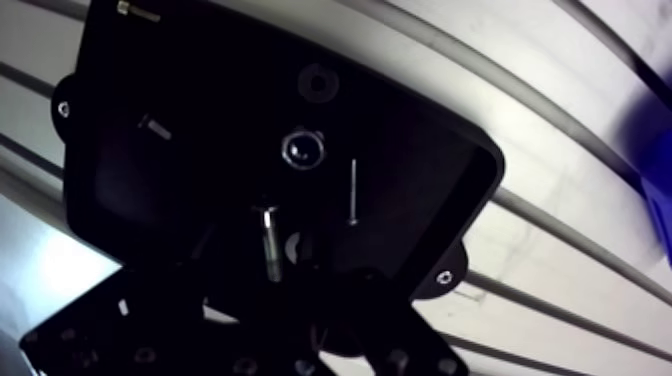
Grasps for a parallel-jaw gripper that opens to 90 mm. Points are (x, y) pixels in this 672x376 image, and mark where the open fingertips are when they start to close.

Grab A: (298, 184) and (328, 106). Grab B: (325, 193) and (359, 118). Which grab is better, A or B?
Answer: A

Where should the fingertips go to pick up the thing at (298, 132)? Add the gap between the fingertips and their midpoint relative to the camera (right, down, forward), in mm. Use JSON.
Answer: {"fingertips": [[262, 130], [348, 158]], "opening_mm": 40, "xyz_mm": [-12, -24, 168]}

